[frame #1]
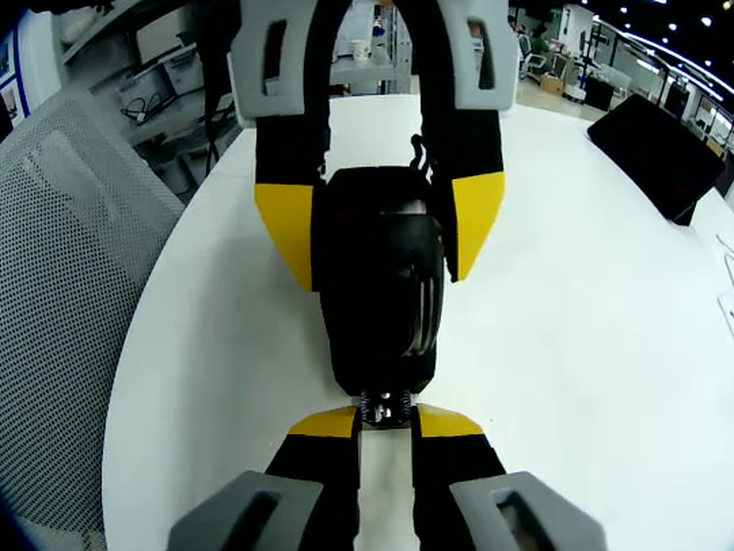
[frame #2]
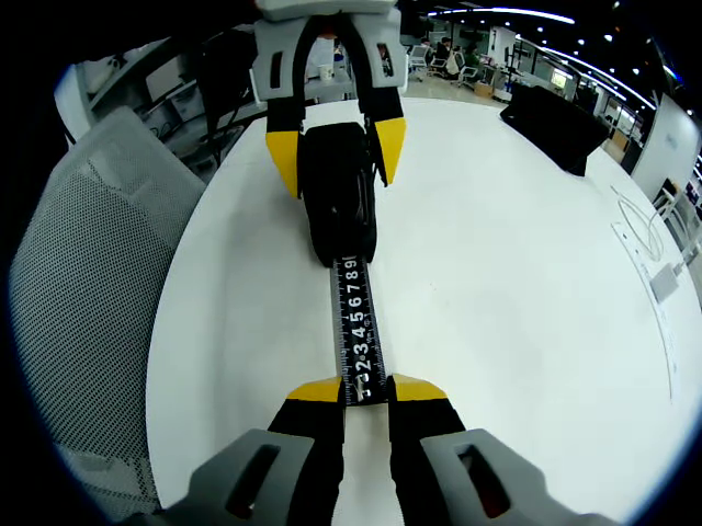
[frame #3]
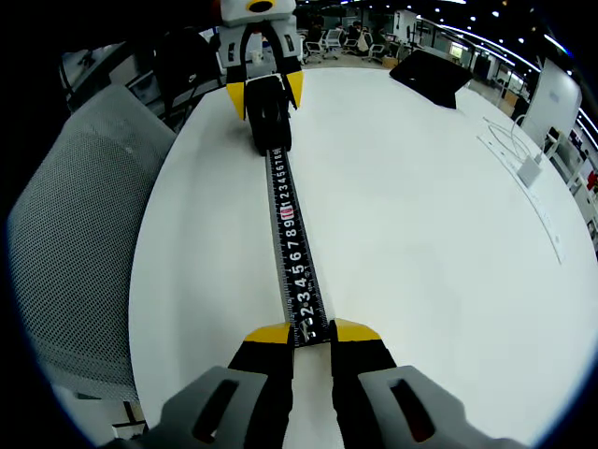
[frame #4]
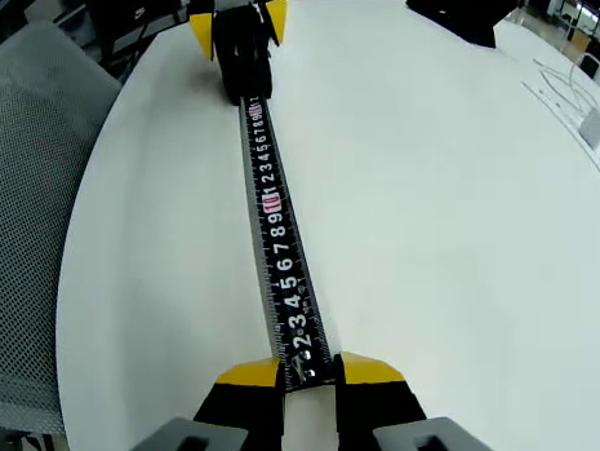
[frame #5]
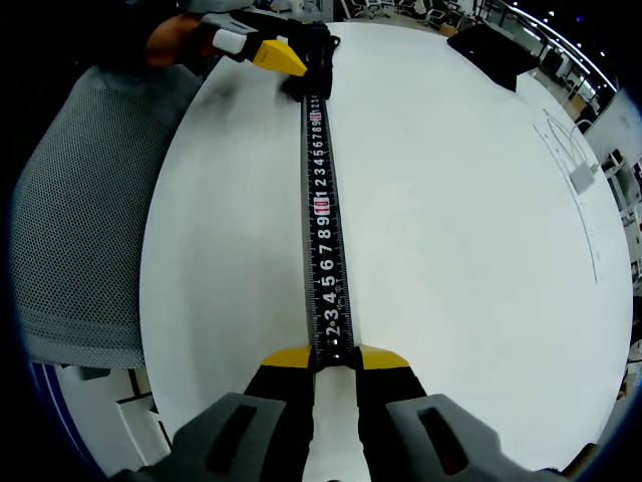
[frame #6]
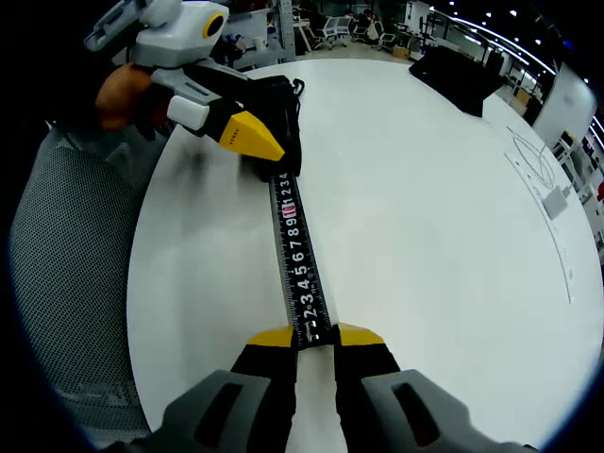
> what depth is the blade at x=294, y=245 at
0.138 meters
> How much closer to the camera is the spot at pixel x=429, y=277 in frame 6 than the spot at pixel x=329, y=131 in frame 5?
0.026 meters
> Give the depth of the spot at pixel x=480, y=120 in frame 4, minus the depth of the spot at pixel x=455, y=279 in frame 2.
0.057 meters
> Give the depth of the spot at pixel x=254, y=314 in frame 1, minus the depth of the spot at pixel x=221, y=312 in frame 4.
0.023 meters
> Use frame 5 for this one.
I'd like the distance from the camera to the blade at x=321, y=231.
0.131 meters
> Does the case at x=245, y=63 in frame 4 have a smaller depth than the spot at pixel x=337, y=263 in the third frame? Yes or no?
no
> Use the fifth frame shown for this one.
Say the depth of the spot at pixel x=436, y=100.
0.197 meters
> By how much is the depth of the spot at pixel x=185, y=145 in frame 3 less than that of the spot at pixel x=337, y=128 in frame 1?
0.056 meters
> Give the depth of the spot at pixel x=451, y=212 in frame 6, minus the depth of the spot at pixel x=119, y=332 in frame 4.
0.027 meters
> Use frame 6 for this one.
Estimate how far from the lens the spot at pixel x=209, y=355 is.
0.116 meters
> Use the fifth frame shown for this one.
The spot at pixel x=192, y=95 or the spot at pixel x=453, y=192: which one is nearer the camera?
the spot at pixel x=453, y=192
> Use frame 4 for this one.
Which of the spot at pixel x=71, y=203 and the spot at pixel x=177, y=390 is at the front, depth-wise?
the spot at pixel x=177, y=390
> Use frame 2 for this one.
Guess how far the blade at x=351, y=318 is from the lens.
0.135 meters
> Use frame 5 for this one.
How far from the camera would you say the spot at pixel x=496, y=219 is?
0.149 meters
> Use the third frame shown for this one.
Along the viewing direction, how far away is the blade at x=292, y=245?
0.145 meters
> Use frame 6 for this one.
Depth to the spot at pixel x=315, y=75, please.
0.329 meters
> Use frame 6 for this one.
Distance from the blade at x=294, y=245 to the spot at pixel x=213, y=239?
0.077 meters
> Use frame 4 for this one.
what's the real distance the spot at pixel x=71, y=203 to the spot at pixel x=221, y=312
0.223 meters
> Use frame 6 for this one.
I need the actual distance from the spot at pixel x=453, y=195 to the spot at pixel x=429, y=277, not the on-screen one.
0.101 meters
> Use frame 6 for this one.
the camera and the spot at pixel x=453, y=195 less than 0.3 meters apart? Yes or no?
yes
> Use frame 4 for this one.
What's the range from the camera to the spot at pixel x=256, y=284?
0.149 meters
